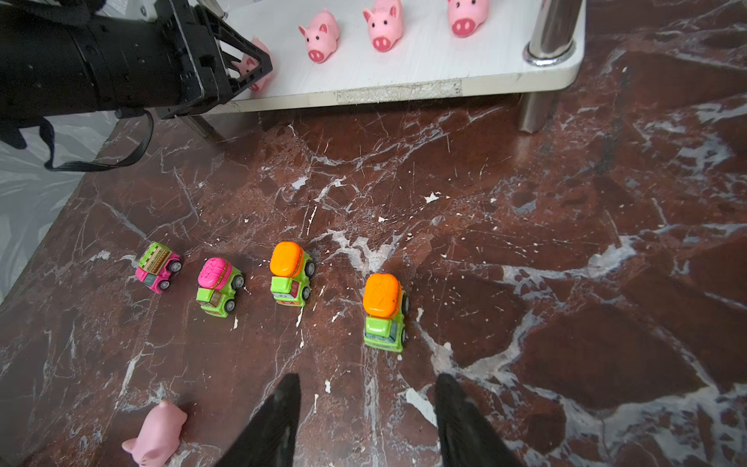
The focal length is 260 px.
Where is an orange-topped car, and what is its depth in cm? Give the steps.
Position in the image: (291, 265)
Endpoints: (285, 305), (297, 244)
Size in pixels = √((297 − 285)² + (305 − 244)²) = 62 px
Real size ≈ 5.3 cm
Depth = focal length × real size / size in pixels = 260 × 5.3 / 62 = 22.2 cm
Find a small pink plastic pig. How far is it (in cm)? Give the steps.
Position in the image: (323, 33)
Endpoints: (307, 46), (337, 26)
Size in pixels = √((337 − 307)² + (46 − 26)²) = 36 px
Real size ≈ 3.8 cm
Depth = focal length × real size / size in pixels = 260 × 3.8 / 36 = 27.4 cm
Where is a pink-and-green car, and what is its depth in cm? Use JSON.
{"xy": [159, 263], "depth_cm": 30.6}
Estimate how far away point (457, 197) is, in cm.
23.7
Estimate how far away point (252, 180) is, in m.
0.346
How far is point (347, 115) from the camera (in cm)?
33.3
